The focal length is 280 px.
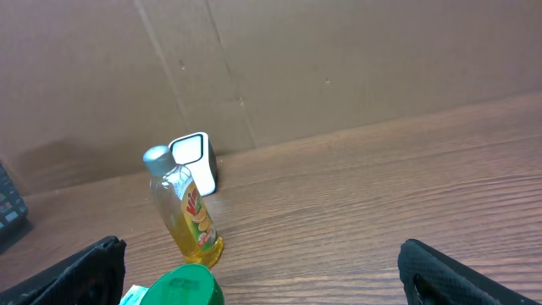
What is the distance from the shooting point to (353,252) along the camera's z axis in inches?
12.29

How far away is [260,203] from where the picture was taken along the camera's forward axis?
1.475 ft

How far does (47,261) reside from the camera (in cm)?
47.1

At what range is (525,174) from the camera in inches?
13.54

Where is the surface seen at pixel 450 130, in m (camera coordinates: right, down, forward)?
(0.326, -0.038, 0.489)

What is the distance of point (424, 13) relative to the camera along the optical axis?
493 mm

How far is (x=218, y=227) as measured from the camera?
425mm

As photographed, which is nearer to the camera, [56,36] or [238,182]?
[238,182]

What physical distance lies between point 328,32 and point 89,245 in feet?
1.926

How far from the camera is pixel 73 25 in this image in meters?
0.583

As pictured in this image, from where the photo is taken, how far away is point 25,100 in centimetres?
68.2

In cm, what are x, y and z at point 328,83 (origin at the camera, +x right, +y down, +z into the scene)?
(12.4, -14.1, 57.1)

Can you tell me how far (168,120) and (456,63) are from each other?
623mm

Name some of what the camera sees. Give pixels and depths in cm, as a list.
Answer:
- scanner [196,161]: 51.2 cm
- bottle [187,211]: 32.0 cm

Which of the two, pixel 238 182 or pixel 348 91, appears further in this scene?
pixel 348 91

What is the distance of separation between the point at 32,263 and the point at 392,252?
1.919ft

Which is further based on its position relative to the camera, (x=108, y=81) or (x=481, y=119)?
(x=108, y=81)

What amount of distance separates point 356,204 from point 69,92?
2.292ft
